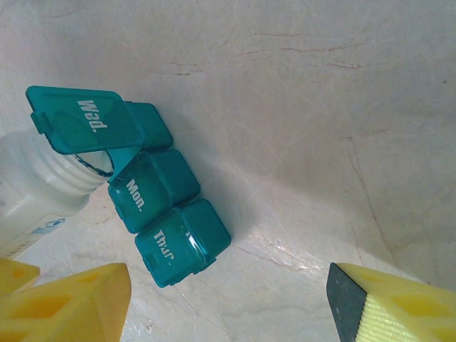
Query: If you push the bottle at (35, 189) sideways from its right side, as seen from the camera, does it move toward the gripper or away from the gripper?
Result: away from the gripper
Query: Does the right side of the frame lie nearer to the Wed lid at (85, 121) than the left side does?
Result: no
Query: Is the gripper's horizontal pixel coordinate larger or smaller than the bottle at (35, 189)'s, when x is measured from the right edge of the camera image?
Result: smaller
